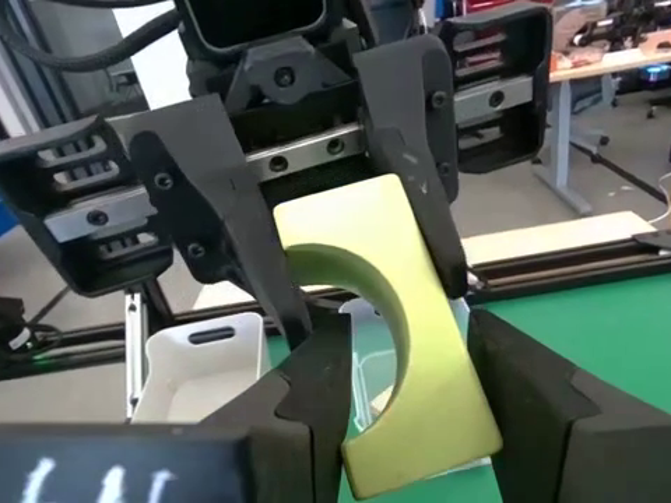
Q1. Estimate the distance between the camera and the surface at (287, 180). (in centimetres) Roughly is fine.
A1. 16

Q2. Estimate the distance between the camera and the surface at (3, 484). (in centimetres) Roughly is fine.
A2. 4

Q3. Estimate the distance between the camera and the surface at (657, 45). (in centimetres) Roughly is fine.
A3. 200

Q4. Estimate the distance between the camera and the surface at (143, 345). (in centimetres) Roughly is fine.
A4. 56

Q5. Estimate the distance between the camera and the surface at (397, 273). (in centimetres) Roughly is fine.
A5. 9

Q6. Estimate the distance between the camera and the surface at (545, 270). (in centimetres) Roughly is fine.
A6. 61

Q7. What's the depth to the surface at (253, 125)? (in centimetres) Roughly is fine.
A7. 15

